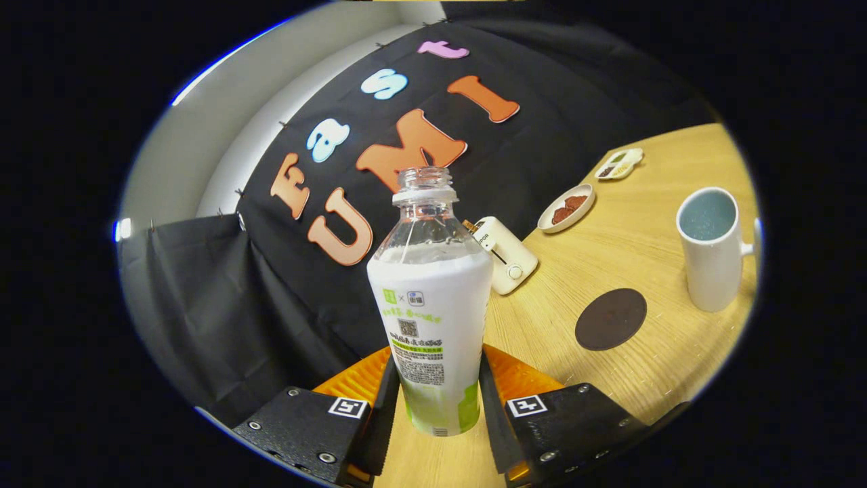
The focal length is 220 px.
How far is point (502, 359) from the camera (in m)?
0.114
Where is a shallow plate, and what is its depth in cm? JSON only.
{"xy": [566, 209], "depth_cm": 50.8}
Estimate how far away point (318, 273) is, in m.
0.849
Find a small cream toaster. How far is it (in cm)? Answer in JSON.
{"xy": [504, 254], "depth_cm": 39.9}
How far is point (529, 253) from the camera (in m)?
0.408
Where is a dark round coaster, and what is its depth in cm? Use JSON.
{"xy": [611, 318], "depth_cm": 16.9}
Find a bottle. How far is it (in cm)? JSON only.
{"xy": [433, 318], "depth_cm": 8.7}
